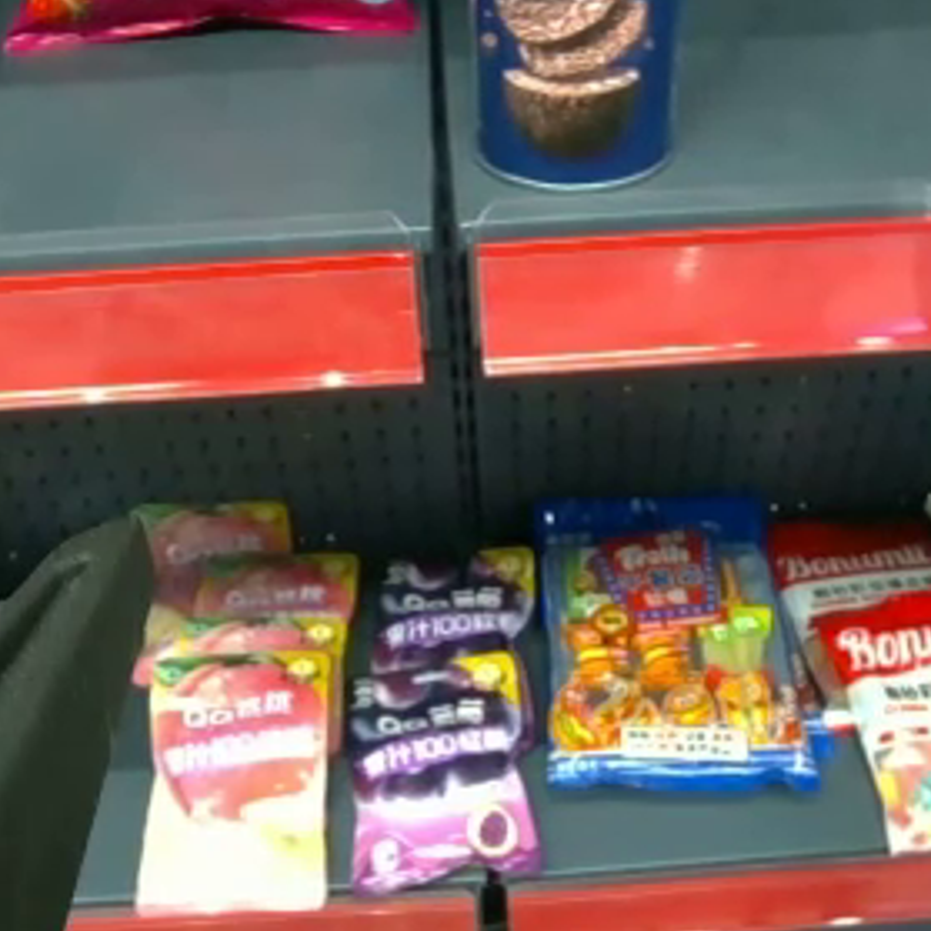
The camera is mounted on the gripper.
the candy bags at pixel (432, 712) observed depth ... 73 centimetres.
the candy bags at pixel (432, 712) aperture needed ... 10 centimetres.
